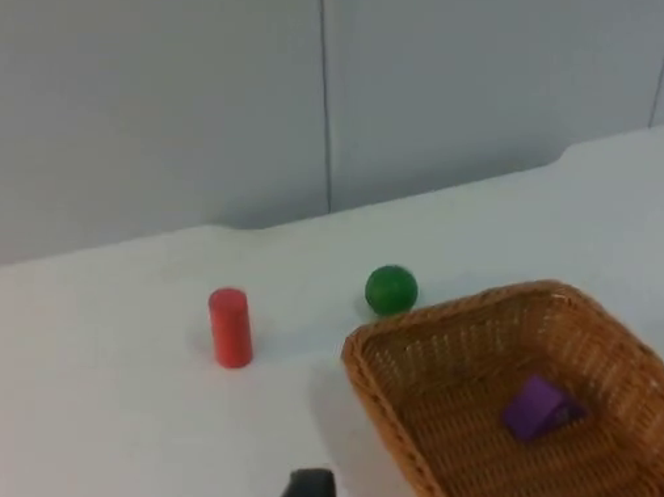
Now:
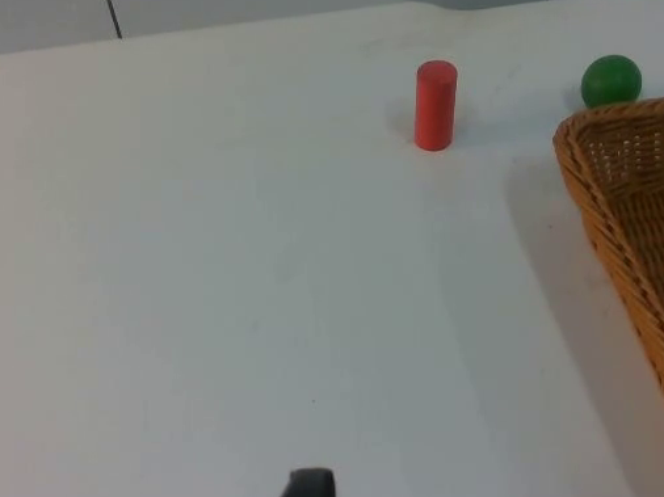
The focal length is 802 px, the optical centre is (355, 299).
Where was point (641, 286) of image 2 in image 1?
[434, 494]
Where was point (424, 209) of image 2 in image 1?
[231, 432]
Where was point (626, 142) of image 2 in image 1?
[408, 347]
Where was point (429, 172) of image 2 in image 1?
[233, 393]
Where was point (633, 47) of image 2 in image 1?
[408, 254]
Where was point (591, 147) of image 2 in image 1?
[377, 356]
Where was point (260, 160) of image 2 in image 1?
[57, 403]
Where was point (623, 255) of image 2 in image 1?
[415, 463]
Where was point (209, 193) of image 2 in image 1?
[2, 447]
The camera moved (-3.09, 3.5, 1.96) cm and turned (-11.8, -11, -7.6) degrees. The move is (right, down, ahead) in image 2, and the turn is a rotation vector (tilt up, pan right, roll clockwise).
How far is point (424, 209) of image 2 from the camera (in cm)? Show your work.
Same point in image 1: (231, 432)
Lens distortion: small
Corrected for the turn = (231, 432) rotated by (11.8, 11, 7.6) degrees = (381, 258)
Parallax in y = 258 - 209 = 49 px
Pixels from centre = 258 - 299 = -41 px
Depth = (focal length · move down - pixels from centre · move ahead) / parallax = (802 · 3.5 - (-41) · 1.96) / 49 = (2807 - (-80.36)) / 49 = 2887.36 / 49 = 58.9 cm
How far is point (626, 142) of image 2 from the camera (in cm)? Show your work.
Same point in image 1: (408, 347)
Lens distortion: small
Corrected for the turn = (408, 347) rotated by (11.8, 11, 7.6) degrees = (572, 197)
Parallax in y = 197 - 142 = 55 px
Pixels from centre = 197 - 299 = -102 px
Depth = (focal length · move down - pixels from centre · move ahead) / parallax = (802 · 3.5 - (-102) · 1.96) / 55 = (2807 - (-199.92)) / 55 = 3006.92 / 55 = 54.7 cm
